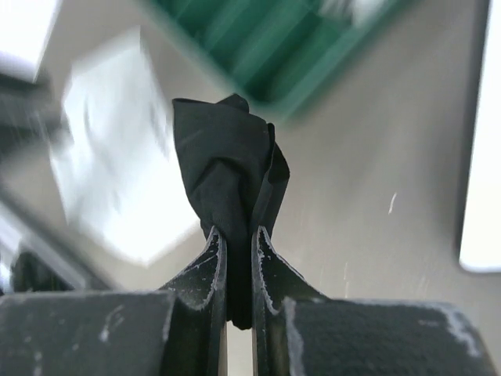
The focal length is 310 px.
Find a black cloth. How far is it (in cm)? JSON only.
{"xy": [233, 166], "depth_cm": 12.8}
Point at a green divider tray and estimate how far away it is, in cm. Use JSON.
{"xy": [279, 50], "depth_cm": 32.2}
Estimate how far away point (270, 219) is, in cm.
13.4
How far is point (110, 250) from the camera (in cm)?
46.1
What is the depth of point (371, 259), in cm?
33.3
